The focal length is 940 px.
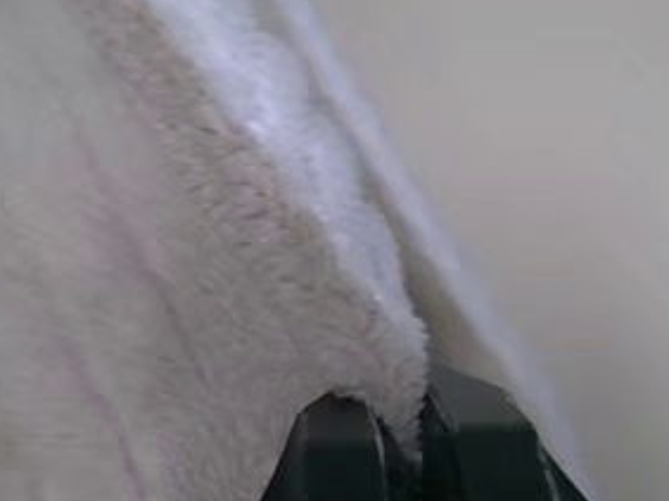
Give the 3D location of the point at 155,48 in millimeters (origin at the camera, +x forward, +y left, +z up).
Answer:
(112, 21, 23)

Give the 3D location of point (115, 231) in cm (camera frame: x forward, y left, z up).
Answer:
(10.7, 2.5, 0.2)

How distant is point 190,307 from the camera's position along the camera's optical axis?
0.335 feet

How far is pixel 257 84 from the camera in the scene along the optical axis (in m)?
0.11

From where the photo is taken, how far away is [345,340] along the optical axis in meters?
0.09

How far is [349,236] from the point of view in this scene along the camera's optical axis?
0.319 ft

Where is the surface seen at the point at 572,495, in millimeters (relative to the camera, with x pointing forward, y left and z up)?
(68, -18, -18)

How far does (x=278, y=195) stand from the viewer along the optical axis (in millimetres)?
101

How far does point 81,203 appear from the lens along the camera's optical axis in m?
0.11

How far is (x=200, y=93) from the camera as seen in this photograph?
0.11 meters

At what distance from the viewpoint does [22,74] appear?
117 mm

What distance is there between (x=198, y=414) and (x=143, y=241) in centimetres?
2.2

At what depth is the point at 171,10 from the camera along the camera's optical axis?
0.368ft
